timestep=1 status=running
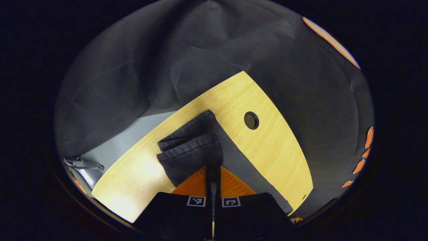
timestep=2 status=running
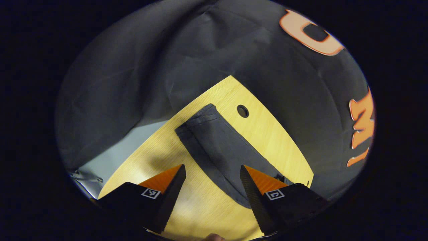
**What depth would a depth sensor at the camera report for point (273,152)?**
23.9 cm.

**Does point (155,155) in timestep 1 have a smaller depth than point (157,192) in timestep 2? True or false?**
False.

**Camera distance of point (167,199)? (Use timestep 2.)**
6.2 cm.

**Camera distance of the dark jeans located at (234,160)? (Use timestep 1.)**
24.3 cm.

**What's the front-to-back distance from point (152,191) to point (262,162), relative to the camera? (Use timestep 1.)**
10.8 cm.

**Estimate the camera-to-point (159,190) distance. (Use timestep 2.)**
6.7 cm.

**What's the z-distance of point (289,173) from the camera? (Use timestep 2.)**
23.8 cm.

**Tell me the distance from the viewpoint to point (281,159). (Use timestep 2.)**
24.2 cm.

